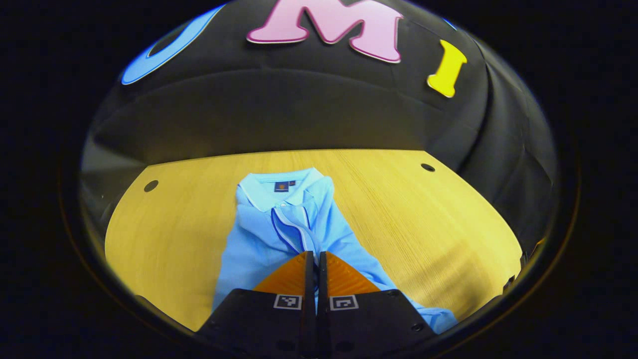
Does the shirt at x=259, y=244 fall at a range of less than 120 millimeters from the camera?
No
The spot at x=361, y=159 — depth? Answer in millimetres.
416 millimeters
Of the spot at x=239, y=269 and the spot at x=352, y=197, is the latter farther from the camera?
Yes
